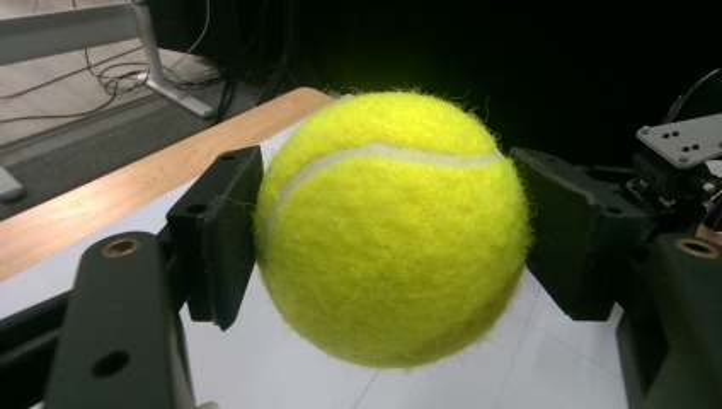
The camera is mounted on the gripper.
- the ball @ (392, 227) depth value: 0.08 meters
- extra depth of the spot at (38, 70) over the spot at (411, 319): 1.78 meters
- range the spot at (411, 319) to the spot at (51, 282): 0.37 meters
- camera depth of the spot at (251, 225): 0.10 meters
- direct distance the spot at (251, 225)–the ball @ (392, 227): 0.04 meters
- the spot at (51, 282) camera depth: 0.32 meters
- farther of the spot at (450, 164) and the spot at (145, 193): The spot at (145, 193)
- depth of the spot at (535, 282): 0.40 meters
